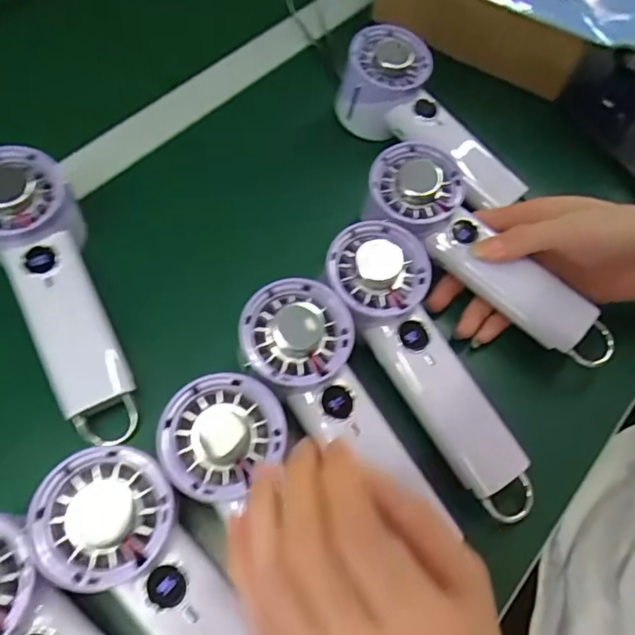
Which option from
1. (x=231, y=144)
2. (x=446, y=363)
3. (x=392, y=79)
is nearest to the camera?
(x=446, y=363)

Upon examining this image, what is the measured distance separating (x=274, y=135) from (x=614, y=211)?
0.324 meters

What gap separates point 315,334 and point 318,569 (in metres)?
0.137

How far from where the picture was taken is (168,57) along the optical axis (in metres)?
0.530

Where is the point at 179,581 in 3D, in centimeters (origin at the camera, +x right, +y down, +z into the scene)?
(-6.7, 12.8, 26.2)

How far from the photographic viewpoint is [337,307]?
312mm

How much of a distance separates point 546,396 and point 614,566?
0.130m

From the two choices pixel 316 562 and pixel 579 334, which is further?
pixel 579 334

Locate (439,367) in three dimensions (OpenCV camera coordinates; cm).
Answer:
(7.4, 3.0, 32.5)

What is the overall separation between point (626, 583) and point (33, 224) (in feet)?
1.473

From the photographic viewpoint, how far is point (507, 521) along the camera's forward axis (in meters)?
0.317

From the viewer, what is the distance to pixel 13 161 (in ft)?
1.120

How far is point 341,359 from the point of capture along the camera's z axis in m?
0.304

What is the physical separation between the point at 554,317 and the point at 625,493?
7.03 inches

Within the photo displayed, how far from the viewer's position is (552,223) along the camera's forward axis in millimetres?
347

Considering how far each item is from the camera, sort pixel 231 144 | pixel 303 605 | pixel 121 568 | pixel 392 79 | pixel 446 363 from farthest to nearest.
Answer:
pixel 231 144 > pixel 392 79 > pixel 446 363 > pixel 121 568 > pixel 303 605

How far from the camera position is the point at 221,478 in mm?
270

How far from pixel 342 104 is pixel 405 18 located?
226 mm

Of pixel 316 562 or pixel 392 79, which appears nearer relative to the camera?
pixel 316 562

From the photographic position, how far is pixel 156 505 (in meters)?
0.264

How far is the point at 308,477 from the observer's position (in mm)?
214

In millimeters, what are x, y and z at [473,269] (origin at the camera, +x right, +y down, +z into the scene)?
(102, -32, 354)
